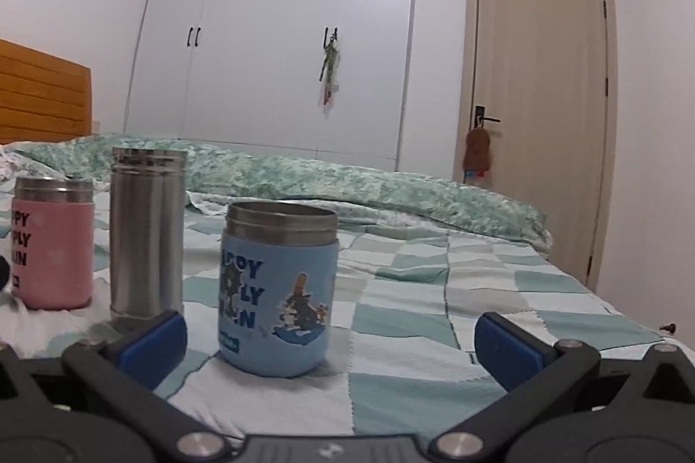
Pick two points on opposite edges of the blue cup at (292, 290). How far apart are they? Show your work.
Physical span ≈ 7.7 cm
Edges: (219, 283), (333, 295)
Span in the image = √((333 - 219)² + (295 - 283)²) = 115 px
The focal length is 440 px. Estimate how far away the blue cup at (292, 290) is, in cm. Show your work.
Depth = focal length · physical span / span in the image = 440 · 7.7 / 115 = 29.5 cm
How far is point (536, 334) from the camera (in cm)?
38.9
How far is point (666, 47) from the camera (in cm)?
159.4
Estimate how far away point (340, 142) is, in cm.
238.9
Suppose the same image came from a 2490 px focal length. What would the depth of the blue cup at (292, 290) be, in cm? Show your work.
Depth = focal length · physical span / span in the image = 2490 · 7.7 / 115 = 166.7 cm
